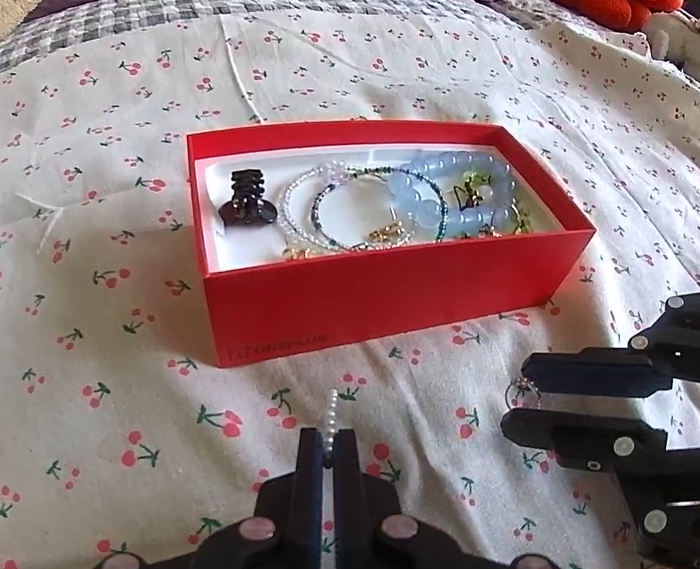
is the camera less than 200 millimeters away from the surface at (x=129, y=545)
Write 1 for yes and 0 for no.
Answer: 1
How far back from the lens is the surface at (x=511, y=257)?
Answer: About 18.0 centimeters.
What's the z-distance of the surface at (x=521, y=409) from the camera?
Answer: About 14.4 centimeters.
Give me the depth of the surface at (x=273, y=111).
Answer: About 29.6 centimeters.
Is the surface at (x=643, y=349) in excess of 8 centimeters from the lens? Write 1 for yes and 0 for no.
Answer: 1
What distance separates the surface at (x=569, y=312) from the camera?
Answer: About 21.9 centimeters.
